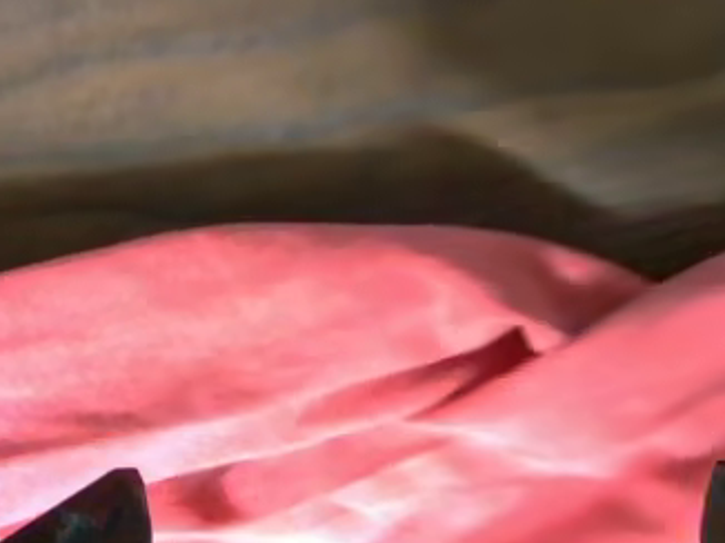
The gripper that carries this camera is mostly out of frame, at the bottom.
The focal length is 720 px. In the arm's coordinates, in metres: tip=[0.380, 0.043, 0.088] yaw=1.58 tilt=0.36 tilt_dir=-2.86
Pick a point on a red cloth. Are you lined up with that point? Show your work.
Red cloth: pixel (419, 410)
Going straight down, the gripper lands at: (455, 375)
Offset right in the image ~ -0.009 m
Offset up in the image ~ -0.009 m
Image right, in the arm's axes = (cos(yaw), sin(yaw)) = (cos(1.58), sin(1.58)) = (-0.009, 1.000)
Image up, in the arm's axes = (-sin(yaw), cos(yaw)) = (-1.000, -0.009)
Move = offset right * image right + offset up * image up = -0.009 * (-0.009, 1.000) + (-0.009) * (-1.000, -0.009) = (0.009, -0.009) m
Target = tip + move = (0.380, 0.043) + (0.009, -0.009) = (0.389, 0.034) m
Distance to move = sqrt(0.009**2 + (-0.009)**2) = 0.013 m
Lined up (within 0.02 m)? 0.013 < 0.02, so yes
